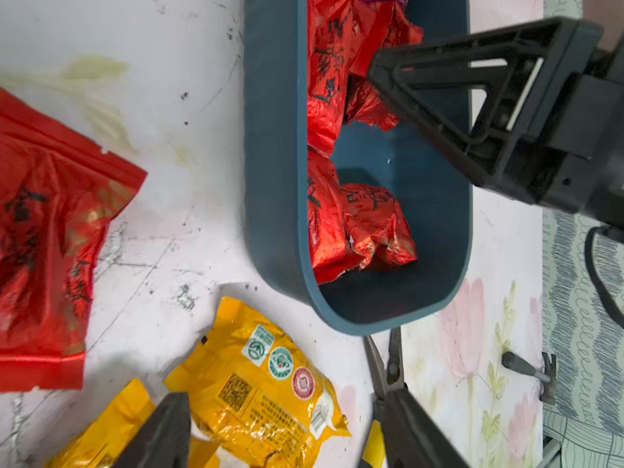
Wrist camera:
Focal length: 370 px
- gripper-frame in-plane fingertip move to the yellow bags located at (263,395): 0.5 inches to the left; 3.0 inches down
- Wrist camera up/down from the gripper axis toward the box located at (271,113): up
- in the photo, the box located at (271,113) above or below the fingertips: above
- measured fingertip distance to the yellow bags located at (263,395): 3.9 inches
